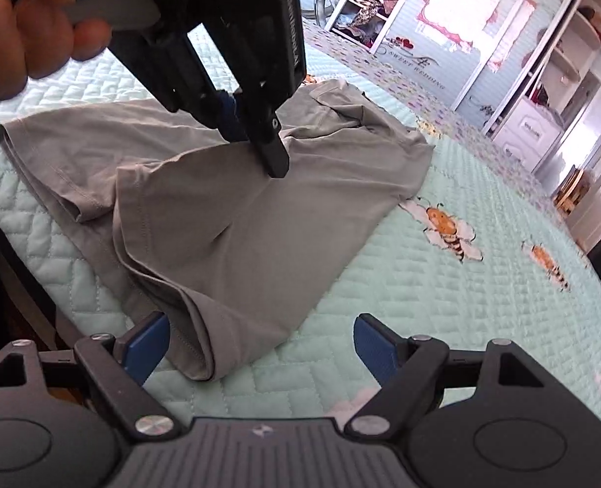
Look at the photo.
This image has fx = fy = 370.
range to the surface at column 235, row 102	8 inches
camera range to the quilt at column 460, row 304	13 inches
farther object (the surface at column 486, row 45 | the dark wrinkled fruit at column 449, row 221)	No dark wrinkled fruit in view
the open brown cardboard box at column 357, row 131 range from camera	Can't see any open brown cardboard box
